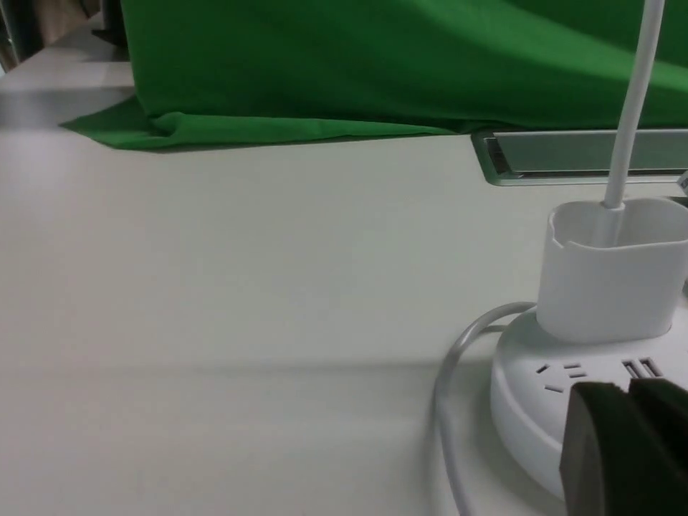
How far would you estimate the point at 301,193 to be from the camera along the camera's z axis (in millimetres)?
553

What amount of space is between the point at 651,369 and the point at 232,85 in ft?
1.589

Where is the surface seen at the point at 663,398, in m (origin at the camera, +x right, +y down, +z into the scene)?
(0.053, 0.023, 0.104)

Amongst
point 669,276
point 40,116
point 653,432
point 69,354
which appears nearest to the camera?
point 653,432

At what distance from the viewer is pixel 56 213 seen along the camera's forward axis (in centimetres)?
55.4

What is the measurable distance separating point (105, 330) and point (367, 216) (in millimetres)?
209

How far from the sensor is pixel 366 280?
44.0 centimetres

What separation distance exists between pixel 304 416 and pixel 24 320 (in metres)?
0.211

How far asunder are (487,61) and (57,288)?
15.97 inches

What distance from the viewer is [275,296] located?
1.419 feet

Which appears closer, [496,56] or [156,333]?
[156,333]

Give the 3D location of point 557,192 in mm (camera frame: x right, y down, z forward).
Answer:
(174, -54, 521)

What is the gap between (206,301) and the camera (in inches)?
17.08

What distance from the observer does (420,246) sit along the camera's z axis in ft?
1.539

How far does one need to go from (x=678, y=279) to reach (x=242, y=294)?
0.867 feet

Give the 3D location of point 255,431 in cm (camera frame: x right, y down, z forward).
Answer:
(-4.5, 9.0, 33.6)

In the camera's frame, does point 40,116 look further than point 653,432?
Yes

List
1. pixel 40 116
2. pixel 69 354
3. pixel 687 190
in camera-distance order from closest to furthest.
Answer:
pixel 69 354 → pixel 687 190 → pixel 40 116

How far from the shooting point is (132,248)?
1.630 ft

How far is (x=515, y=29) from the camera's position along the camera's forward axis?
22.87 inches

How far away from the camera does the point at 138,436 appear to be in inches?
13.37

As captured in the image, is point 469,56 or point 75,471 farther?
point 469,56

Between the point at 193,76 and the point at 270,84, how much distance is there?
74 millimetres
